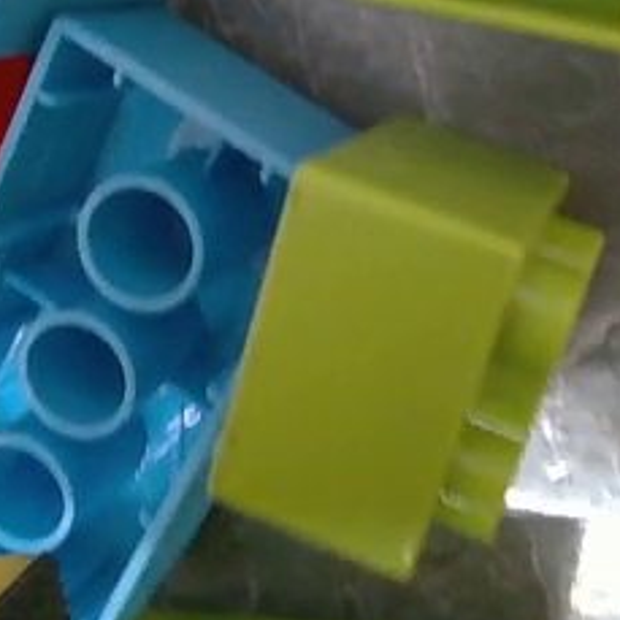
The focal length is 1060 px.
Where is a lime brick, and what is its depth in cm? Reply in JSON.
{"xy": [391, 337], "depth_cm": 8.4}
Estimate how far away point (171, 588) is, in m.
0.133
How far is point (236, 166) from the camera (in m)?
0.106
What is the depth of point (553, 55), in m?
0.108
